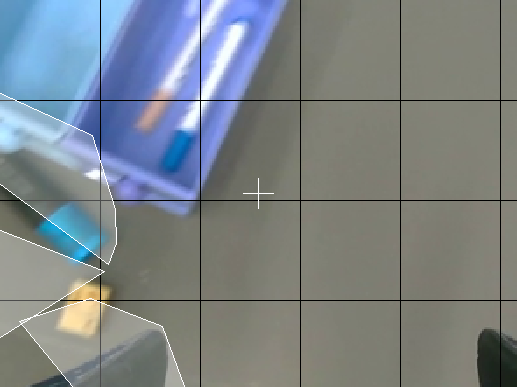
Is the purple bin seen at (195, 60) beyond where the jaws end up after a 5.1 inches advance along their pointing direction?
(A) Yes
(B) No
(A) Yes
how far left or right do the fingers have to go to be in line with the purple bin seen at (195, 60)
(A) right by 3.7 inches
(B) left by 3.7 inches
(B) left by 3.7 inches
